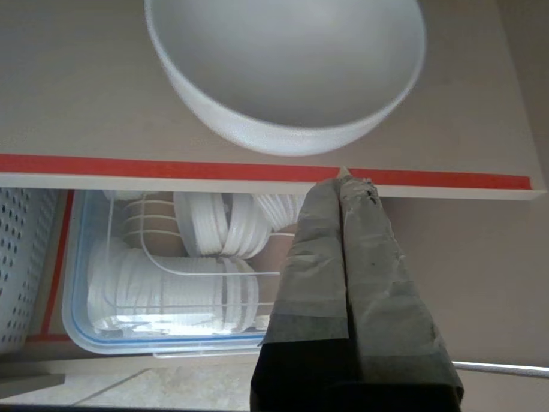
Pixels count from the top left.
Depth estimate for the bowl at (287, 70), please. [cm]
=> Roughly 21.9 centimeters
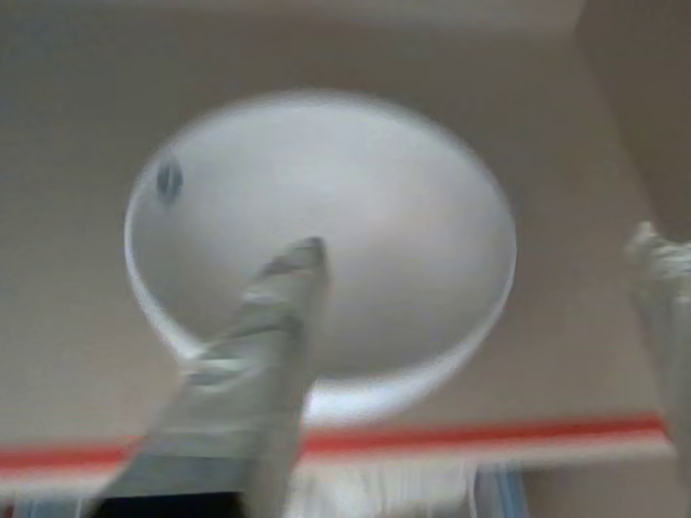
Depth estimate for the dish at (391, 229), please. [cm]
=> Roughly 25.9 centimeters
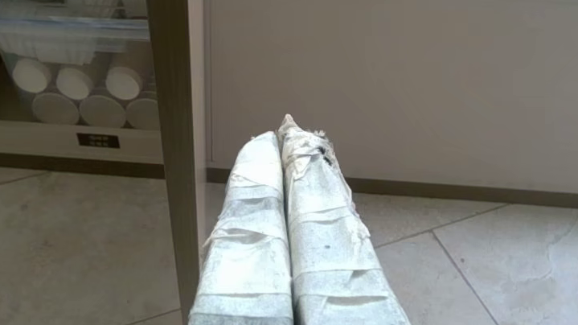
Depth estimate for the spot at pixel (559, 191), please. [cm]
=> Roughly 96.8 centimeters
